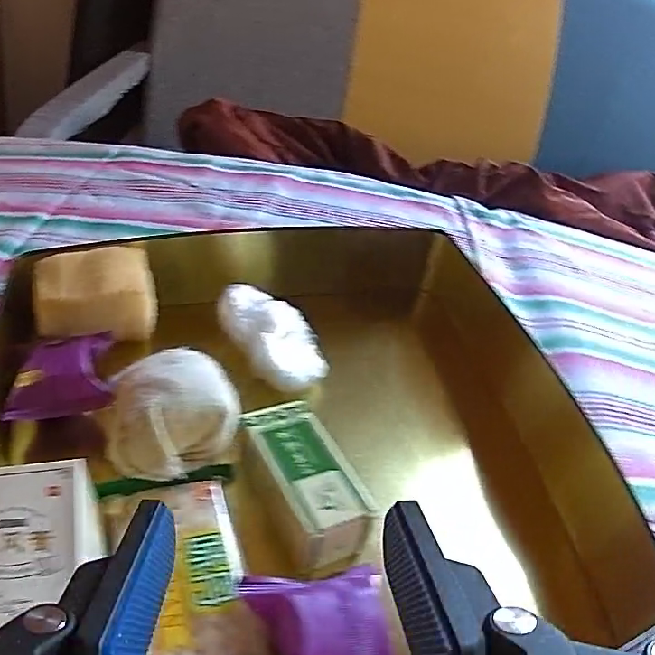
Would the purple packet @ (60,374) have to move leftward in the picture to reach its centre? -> no
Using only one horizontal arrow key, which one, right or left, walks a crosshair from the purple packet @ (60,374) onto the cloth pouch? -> right
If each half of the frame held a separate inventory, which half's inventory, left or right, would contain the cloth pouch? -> left
